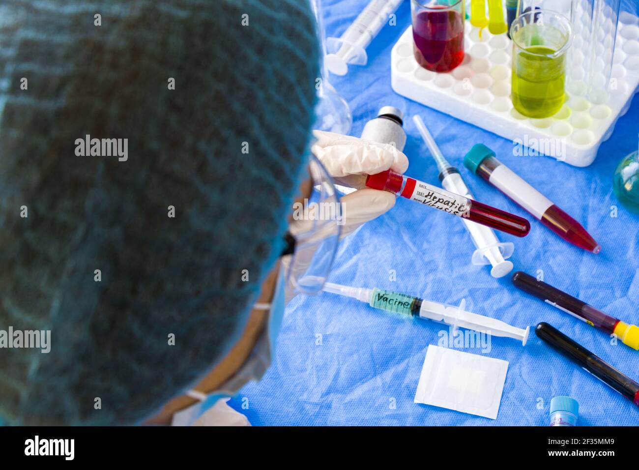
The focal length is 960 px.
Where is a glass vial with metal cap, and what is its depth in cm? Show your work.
Position in the image: (387, 128)
Edges: (363, 127), (403, 129)
Size in pixels = sqrt((403 - 363)**2 + (129 - 127)**2) = 40 px
Real size ~ 2.7 cm
Distance from the camera = focal length * real size / size in pixels = 960 * 2.7 / 40 = 64.8 cm
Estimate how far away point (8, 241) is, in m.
0.394
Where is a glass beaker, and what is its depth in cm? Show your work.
Position in the image: (540, 62)
Edges: (536, 117), (542, 10)
Size in pixels = sqrt((542 - 536)**2 + (117 - 10)**2) = 107 px
Real size ~ 7.0 cm
Distance from the camera = focal length * real size / size in pixels = 960 * 7.0 / 107 = 62.8 cm
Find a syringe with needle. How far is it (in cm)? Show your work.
Position in the image: (429, 311)
Edges: (324, 284), (527, 334)
Size in pixels = sqrt((527 - 324)**2 + (334 - 284)**2) = 209 px
Real size ~ 12.8 cm
Distance from the camera = focal length * real size / size in pixels = 960 * 12.8 / 209 = 58.8 cm
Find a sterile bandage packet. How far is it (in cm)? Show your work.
Position in the image: (462, 382)
Edges: (421, 374), (503, 389)
Size in pixels = sqrt((503 - 421)**2 + (389 - 374)**2) = 83 px
Real size ~ 4.9 cm
Distance from the camera = focal length * real size / size in pixels = 960 * 4.9 / 83 = 56.7 cm
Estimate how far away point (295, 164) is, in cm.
43.0
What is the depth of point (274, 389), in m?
0.580
